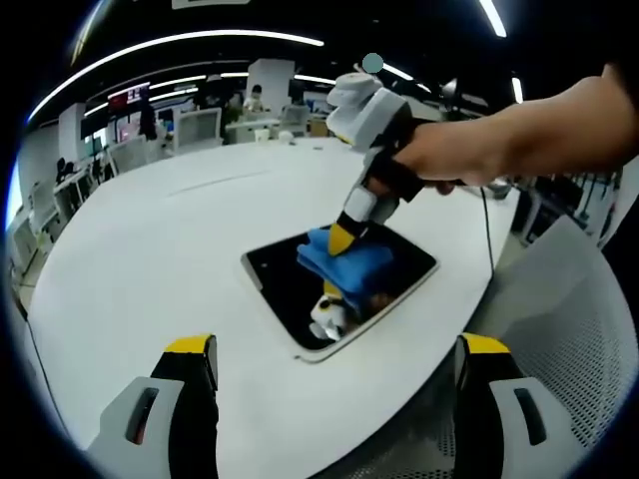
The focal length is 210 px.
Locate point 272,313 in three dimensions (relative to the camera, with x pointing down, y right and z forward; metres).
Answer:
(0.068, -0.057, 0.194)

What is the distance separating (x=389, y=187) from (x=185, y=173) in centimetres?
69.8

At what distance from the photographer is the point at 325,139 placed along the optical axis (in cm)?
130.0

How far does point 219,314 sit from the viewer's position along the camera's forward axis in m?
0.186

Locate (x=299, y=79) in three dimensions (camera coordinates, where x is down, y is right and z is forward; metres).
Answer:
(-3.467, -0.651, 3.426)

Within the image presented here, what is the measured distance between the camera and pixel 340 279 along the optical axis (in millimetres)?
225

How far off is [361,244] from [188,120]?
2.057 meters

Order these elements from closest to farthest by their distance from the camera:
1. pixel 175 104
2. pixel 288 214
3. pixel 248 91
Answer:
1. pixel 288 214
2. pixel 175 104
3. pixel 248 91

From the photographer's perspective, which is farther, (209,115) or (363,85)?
(209,115)

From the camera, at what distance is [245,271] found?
238 mm

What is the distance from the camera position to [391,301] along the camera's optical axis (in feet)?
0.724

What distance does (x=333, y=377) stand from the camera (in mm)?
151

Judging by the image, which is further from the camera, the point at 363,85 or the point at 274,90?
the point at 274,90

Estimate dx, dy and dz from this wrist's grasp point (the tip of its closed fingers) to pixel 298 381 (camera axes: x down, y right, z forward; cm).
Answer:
(6.1, -2.3, 2.0)

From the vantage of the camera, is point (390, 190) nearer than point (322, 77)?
Yes

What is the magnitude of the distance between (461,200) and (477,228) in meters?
0.201

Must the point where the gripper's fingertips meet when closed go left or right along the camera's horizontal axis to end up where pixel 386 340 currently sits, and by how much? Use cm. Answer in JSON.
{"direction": "right", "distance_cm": 5.8}

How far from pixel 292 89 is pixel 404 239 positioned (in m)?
4.550

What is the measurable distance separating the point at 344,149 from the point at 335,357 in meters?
1.030

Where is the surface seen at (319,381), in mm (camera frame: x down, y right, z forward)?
(113, -9, 147)

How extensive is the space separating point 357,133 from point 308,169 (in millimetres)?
486

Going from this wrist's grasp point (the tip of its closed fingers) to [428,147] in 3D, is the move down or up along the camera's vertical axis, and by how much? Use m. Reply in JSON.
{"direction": "up", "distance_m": 0.131}

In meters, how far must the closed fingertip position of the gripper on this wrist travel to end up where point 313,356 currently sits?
0.060

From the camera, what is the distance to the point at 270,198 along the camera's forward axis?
0.421 m

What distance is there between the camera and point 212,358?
0.086 m

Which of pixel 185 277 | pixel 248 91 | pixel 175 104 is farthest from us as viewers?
pixel 248 91

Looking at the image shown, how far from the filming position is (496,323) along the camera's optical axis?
20.0 cm
